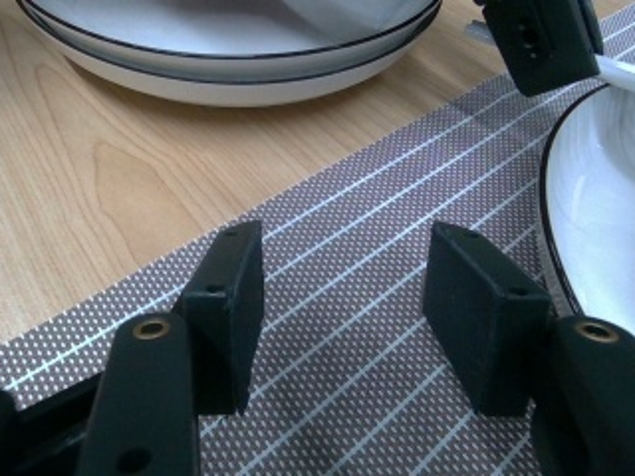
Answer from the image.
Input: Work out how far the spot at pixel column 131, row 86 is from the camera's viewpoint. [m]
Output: Depth: 0.145 m.
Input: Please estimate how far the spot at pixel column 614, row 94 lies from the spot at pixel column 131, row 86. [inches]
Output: Around 6.6 in, point to point.
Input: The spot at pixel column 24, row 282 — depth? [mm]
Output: The depth is 122 mm.
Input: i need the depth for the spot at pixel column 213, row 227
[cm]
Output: Around 14.0 cm.
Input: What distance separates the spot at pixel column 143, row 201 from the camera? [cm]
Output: Maybe 14.3 cm.
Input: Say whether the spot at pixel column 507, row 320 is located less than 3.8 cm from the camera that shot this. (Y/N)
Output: N
